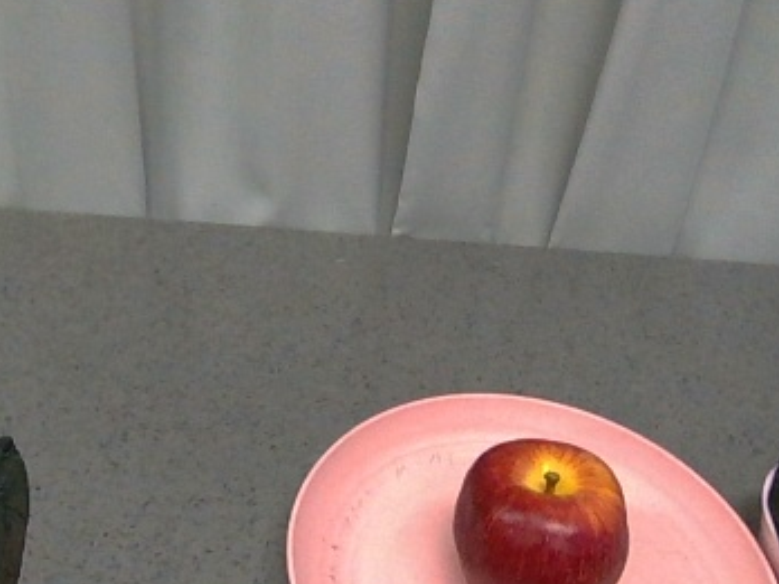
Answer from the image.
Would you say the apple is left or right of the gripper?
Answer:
right
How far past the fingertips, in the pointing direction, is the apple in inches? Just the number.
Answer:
8.0
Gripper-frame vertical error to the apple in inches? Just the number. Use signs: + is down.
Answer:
7.8
